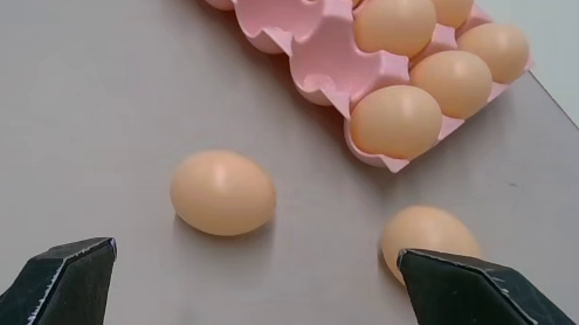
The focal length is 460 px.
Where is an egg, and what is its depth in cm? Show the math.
Pixel: (425, 228)
Edges: (383, 251), (464, 226)
Size in pixels = sqrt((464 - 383)**2 + (251 - 226)**2) = 85 px
Real size ~ 3.8 cm
Depth = focal length * real size / size in pixels = 460 * 3.8 / 85 = 20.6 cm
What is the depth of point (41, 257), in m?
0.08
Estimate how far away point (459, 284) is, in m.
0.08
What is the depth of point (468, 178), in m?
0.26
